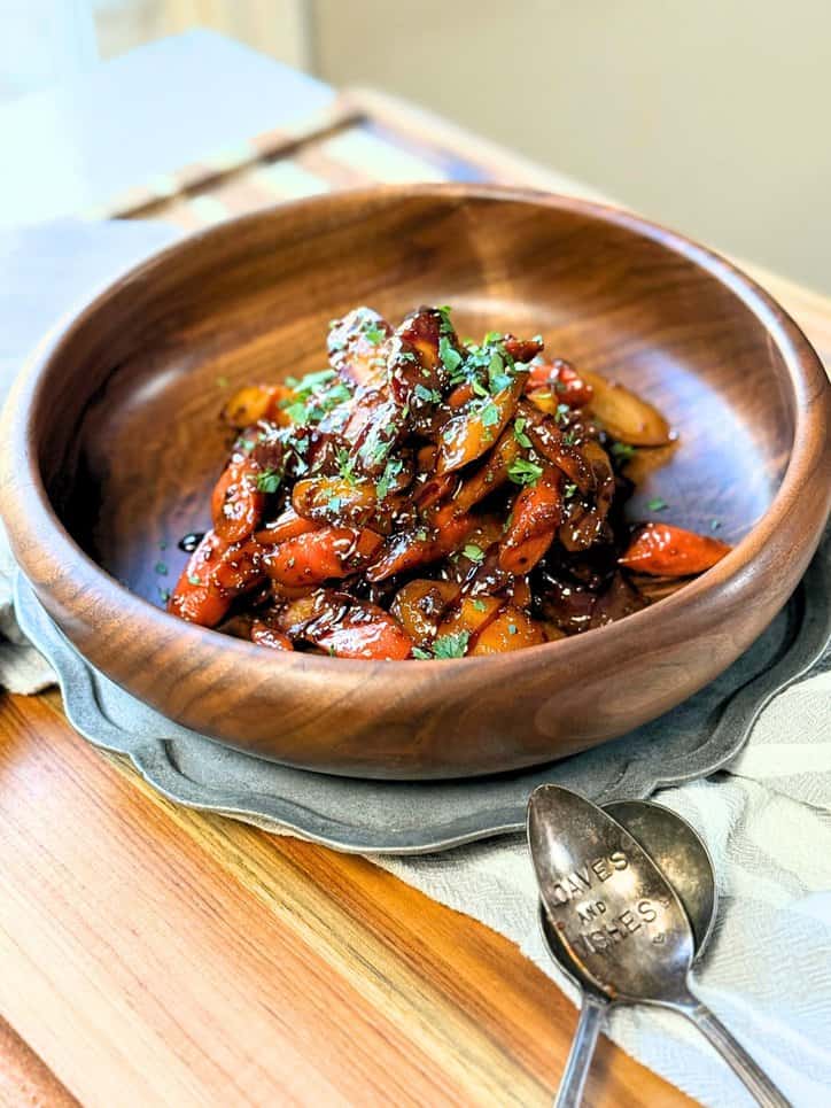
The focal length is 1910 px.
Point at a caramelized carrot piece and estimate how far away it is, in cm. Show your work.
Location: (320, 555)
Edge pixels: (265, 568), (381, 541)
Apparent span = sqrt((381 - 265)^2 + (568 - 541)^2) = 119 px
Physical span ≈ 4.0 cm
Depth = focal length * physical span / apparent span = 1910 * 4.0 / 119 = 64.2 cm
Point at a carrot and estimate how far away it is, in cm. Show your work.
Location: (672, 551)
Edge pixels: (621, 555), (729, 552)
Apparent span = sqrt((729 - 621)^2 + (555 - 552)^2) = 108 px
Physical span ≈ 3.7 cm
Depth = focal length * physical span / apparent span = 1910 * 3.7 / 108 = 65.4 cm
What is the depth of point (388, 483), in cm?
62.9
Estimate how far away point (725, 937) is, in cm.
57.4
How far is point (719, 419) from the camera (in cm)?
73.6
